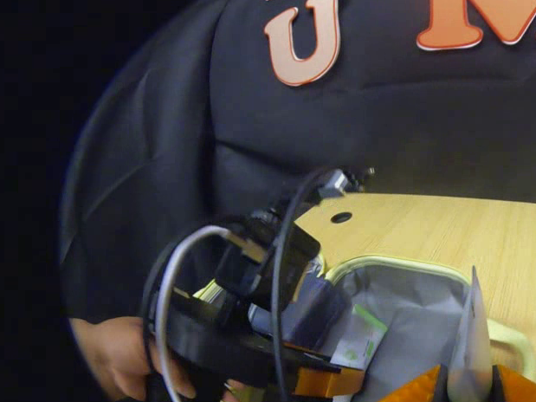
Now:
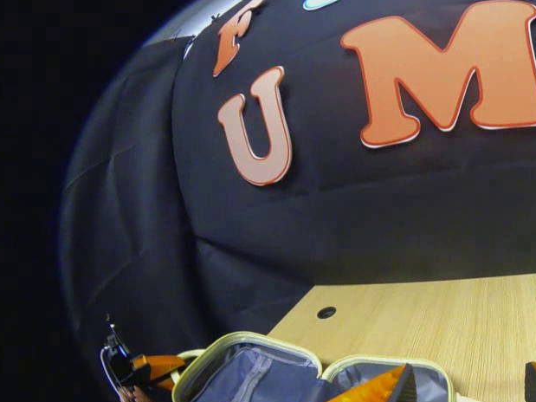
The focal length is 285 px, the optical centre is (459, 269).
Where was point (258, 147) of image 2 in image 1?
[302, 50]
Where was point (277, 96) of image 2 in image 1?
[334, 5]
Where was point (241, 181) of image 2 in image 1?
[275, 83]
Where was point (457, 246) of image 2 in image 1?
[496, 163]
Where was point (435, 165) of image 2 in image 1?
[492, 73]
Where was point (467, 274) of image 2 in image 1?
[500, 194]
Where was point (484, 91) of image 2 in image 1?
out of view
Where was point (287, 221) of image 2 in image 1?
[318, 122]
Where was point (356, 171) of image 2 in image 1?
[403, 72]
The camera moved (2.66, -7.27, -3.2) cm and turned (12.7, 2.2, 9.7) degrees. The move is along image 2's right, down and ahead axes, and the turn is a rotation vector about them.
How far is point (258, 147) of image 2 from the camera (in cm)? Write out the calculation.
In image 1: (302, 50)
Lens distortion: too large to triangulate
Depth ≈ 49.9 cm
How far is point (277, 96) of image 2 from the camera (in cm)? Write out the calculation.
In image 1: (334, 5)
Lens distortion: too large to triangulate
Depth ≈ 41.5 cm
